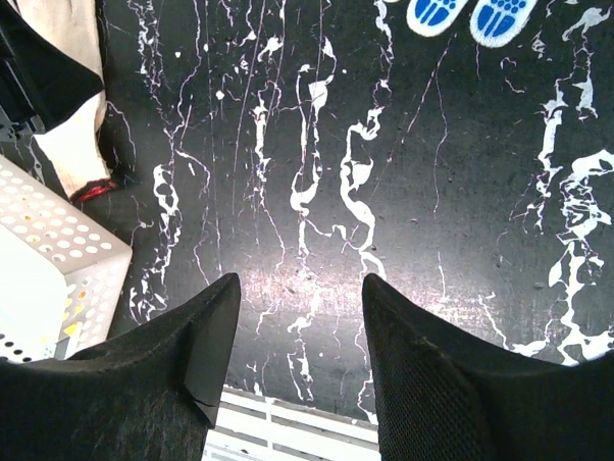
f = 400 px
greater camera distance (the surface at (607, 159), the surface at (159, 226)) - the surface at (159, 226)
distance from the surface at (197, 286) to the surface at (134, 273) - 3 inches
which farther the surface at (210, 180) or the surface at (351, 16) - the surface at (210, 180)
